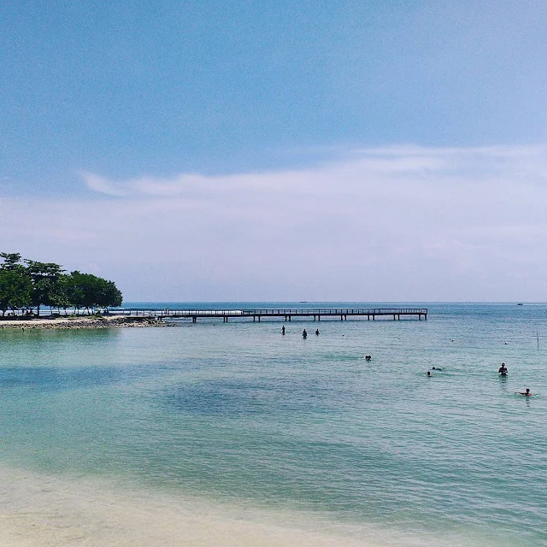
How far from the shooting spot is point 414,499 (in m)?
14.0

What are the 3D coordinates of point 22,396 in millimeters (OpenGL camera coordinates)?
(-14749, -7211, -29078)

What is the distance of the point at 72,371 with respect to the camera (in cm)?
3947

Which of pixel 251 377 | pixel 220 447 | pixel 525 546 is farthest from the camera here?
pixel 251 377

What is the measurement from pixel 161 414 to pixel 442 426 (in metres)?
13.2

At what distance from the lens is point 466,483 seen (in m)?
15.2

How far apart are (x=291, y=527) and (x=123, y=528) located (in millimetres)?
4186

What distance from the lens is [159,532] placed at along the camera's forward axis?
39.9 ft

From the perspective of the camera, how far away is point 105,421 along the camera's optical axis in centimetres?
2300

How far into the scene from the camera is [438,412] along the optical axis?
2473 cm

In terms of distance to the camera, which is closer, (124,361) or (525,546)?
(525,546)

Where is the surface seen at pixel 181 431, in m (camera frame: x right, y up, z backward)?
(-3.93, -6.74, -21.14)

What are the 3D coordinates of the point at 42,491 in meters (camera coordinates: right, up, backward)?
(-6.84, -6.44, -14.64)

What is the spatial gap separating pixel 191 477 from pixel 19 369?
98.6 ft

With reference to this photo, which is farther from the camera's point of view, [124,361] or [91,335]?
[91,335]

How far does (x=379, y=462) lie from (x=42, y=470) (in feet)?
37.2

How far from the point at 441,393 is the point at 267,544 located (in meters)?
21.1

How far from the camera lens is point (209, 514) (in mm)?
13109

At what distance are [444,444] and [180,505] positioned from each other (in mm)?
10578

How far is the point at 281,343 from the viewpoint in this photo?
67.1m

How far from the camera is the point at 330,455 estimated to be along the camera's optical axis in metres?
17.7

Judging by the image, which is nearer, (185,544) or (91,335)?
(185,544)

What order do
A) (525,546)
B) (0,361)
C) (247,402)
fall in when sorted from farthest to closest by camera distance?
1. (0,361)
2. (247,402)
3. (525,546)
